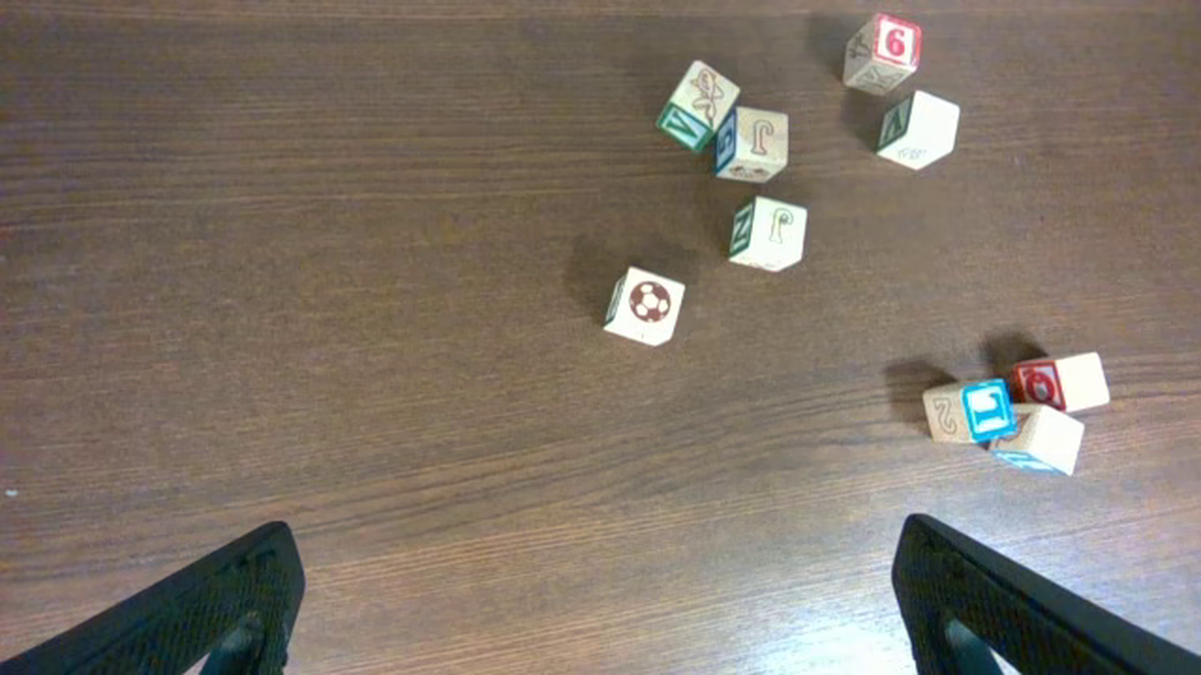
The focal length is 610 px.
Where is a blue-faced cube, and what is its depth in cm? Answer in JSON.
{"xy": [695, 113], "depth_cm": 32.5}
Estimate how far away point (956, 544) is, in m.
0.08
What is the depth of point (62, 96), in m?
0.29
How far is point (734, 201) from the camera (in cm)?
35.6
